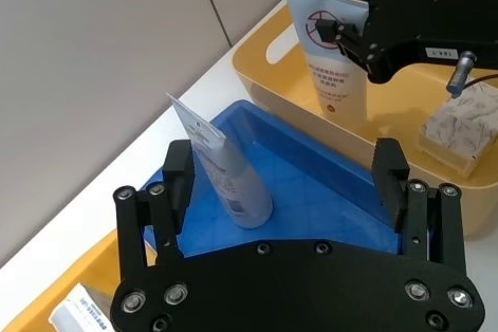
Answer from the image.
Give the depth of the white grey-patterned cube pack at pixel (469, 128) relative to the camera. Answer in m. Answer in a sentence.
Seen from the camera, the white grey-patterned cube pack at pixel (469, 128) lies at a depth of 0.422 m.

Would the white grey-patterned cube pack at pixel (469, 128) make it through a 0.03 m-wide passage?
no

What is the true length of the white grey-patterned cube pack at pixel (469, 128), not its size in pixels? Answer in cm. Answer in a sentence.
Physically, the white grey-patterned cube pack at pixel (469, 128) is about 9.9 cm in length.

